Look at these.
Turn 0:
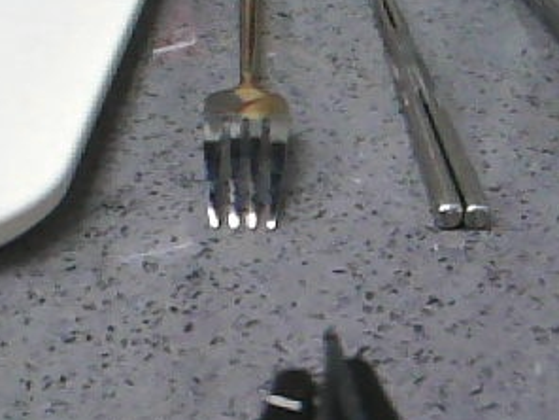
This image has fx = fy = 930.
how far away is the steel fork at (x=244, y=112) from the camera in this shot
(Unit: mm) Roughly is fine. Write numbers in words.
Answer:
Two hundred fifty-six millimetres
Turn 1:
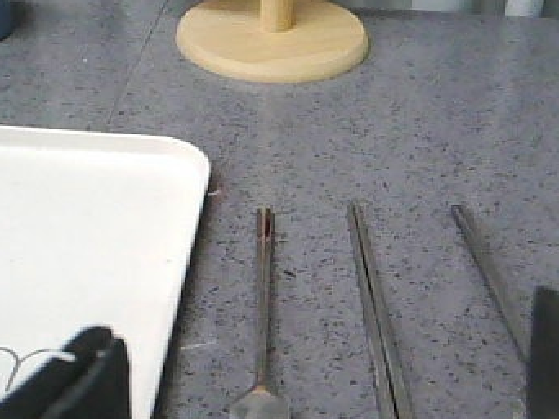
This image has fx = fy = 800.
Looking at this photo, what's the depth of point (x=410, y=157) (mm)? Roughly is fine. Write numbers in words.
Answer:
Four hundred ninety-four millimetres
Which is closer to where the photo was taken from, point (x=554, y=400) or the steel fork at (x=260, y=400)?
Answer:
Point (x=554, y=400)
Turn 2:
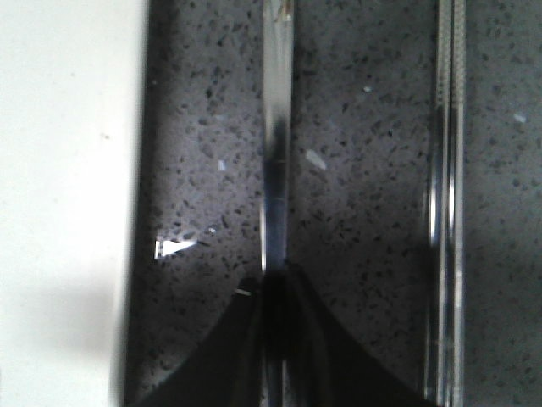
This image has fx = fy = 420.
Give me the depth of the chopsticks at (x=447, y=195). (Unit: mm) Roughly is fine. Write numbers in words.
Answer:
One hundred twenty-seven millimetres
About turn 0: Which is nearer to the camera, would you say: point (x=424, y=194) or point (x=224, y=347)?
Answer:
Point (x=224, y=347)
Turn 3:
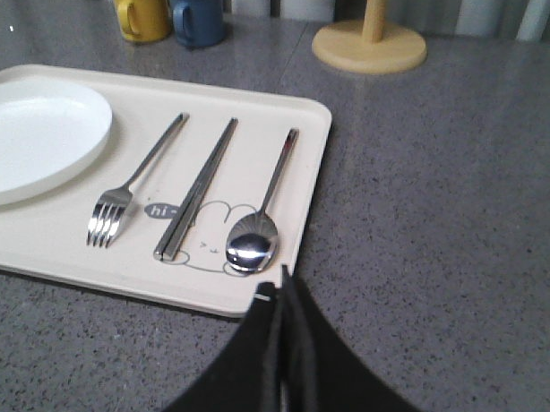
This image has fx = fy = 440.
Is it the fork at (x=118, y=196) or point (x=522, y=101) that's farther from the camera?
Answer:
Point (x=522, y=101)
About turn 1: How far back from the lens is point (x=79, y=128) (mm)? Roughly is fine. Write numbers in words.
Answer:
Five hundred seven millimetres
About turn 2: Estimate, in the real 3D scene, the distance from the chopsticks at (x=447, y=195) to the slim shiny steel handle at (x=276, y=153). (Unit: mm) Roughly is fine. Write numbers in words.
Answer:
Fifty-three millimetres
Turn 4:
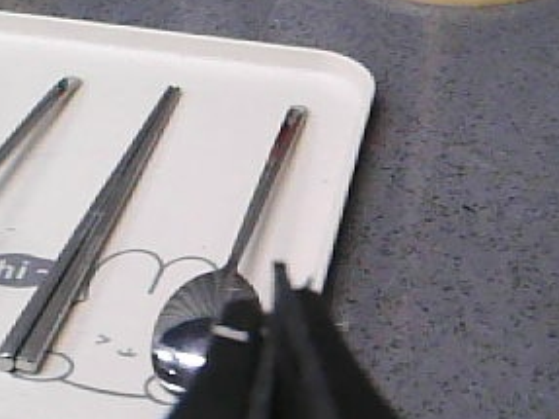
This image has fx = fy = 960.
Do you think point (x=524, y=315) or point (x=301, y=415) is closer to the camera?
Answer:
Point (x=301, y=415)
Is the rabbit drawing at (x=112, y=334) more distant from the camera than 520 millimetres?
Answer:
No
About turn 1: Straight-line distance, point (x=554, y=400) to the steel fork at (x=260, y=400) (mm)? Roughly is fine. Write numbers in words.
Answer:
Two hundred forty-one millimetres
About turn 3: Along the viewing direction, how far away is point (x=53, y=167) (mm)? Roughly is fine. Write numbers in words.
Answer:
Three hundred eighty-four millimetres
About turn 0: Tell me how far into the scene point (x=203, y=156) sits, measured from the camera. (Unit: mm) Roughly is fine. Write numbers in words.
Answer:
Two hundred sixty-four millimetres
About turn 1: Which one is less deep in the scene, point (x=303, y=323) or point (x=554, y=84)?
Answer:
Point (x=303, y=323)
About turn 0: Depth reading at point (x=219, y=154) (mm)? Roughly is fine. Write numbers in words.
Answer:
Two hundred forty-seven millimetres
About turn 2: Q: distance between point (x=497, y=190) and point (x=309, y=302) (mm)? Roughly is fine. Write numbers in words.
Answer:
Seventy-two millimetres
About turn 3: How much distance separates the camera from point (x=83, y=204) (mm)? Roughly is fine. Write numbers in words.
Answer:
Three hundred fifty-four millimetres
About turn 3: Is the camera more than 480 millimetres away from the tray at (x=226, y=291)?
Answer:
No
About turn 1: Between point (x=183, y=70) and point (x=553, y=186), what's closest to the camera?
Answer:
Point (x=553, y=186)
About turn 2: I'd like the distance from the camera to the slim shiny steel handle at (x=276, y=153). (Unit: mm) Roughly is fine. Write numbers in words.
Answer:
One hundred twenty-three millimetres
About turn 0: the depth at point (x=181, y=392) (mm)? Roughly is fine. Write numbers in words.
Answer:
One hundred ninety millimetres
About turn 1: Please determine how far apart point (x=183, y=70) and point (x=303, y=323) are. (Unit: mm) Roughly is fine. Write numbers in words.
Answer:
Two hundred sixty-two millimetres
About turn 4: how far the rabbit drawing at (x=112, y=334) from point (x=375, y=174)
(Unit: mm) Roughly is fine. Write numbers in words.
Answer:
One hundred forty-two millimetres
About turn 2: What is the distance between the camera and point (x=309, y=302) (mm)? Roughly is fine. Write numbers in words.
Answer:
Ninety-six millimetres
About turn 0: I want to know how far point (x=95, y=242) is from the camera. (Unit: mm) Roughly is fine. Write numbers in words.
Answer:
Two hundred twenty-nine millimetres
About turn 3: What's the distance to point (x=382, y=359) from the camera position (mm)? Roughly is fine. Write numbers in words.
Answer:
Two hundred sixty millimetres
